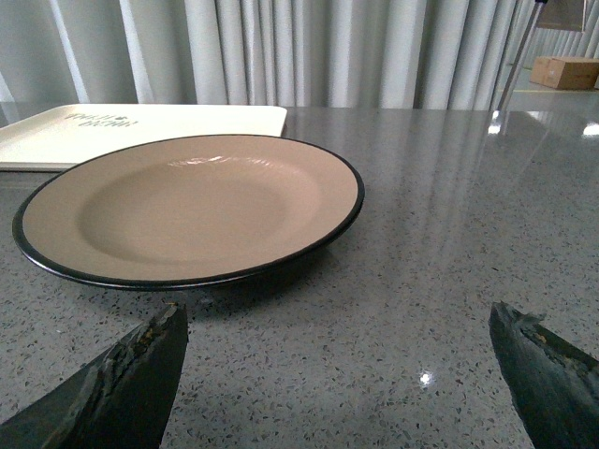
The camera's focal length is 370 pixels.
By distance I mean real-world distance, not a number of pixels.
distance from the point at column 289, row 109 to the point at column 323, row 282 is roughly 48 cm
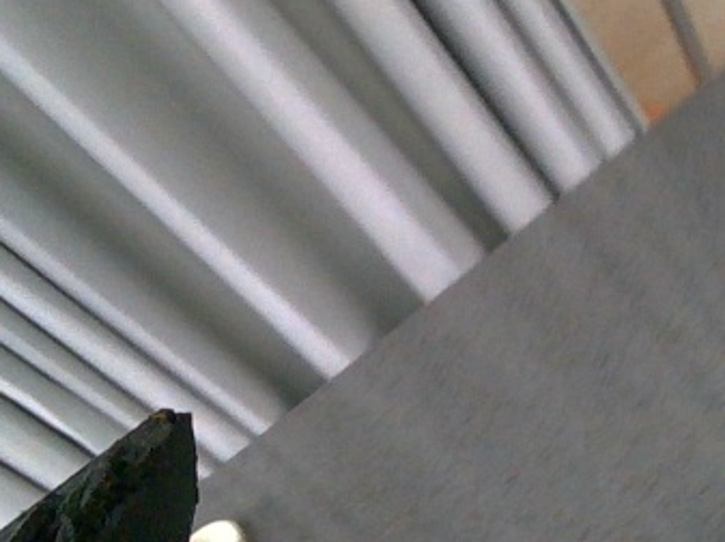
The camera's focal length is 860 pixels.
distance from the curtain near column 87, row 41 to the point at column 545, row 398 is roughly 33 cm
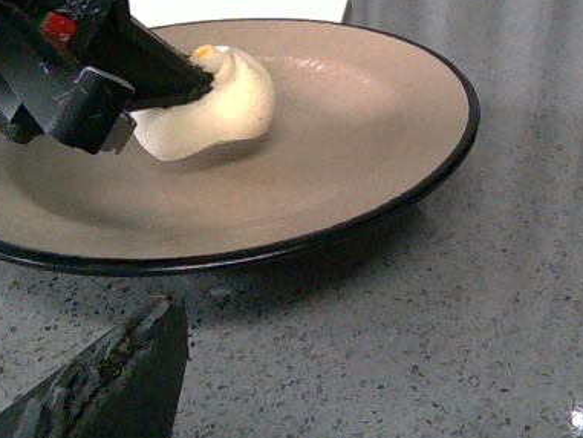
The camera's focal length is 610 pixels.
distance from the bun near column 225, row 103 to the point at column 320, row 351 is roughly 10 cm
